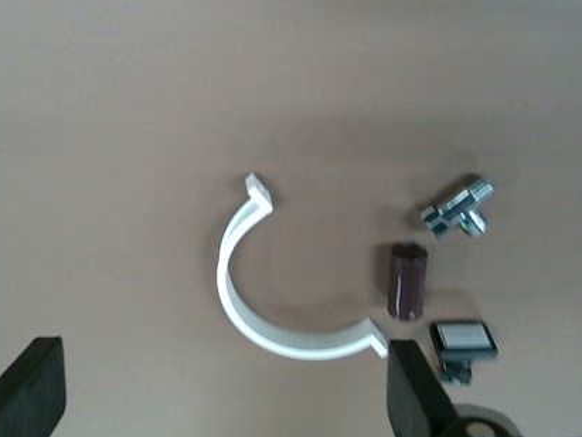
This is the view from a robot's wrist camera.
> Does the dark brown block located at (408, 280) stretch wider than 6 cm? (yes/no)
No.
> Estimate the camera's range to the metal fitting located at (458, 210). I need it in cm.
43.3
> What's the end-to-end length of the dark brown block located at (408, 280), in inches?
2.7
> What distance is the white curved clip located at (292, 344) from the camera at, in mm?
484
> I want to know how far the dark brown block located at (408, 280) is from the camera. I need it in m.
0.448
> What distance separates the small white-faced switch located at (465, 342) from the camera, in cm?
47.1
